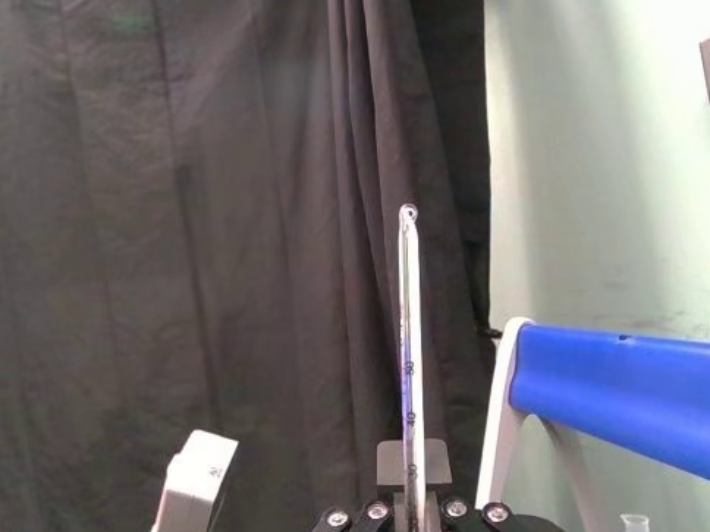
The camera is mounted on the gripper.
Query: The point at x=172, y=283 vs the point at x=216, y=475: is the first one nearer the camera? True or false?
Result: false
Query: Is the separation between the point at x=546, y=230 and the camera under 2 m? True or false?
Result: true
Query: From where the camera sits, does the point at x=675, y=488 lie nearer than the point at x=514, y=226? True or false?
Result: true
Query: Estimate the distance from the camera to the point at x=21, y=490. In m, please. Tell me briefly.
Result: 1.161 m, roughly.
